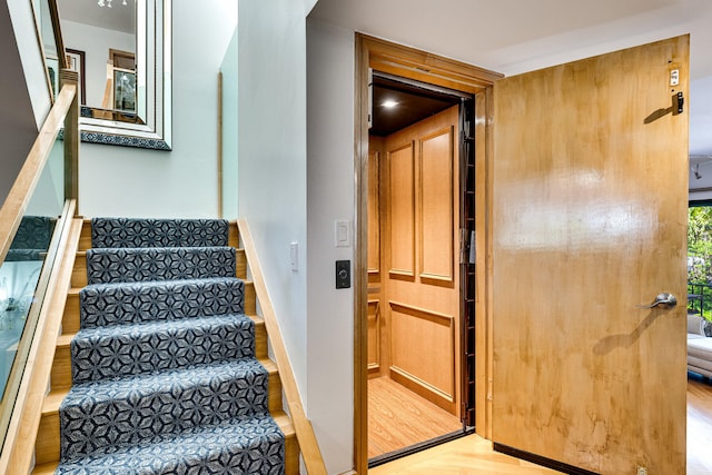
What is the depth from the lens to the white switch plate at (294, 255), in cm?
175.1
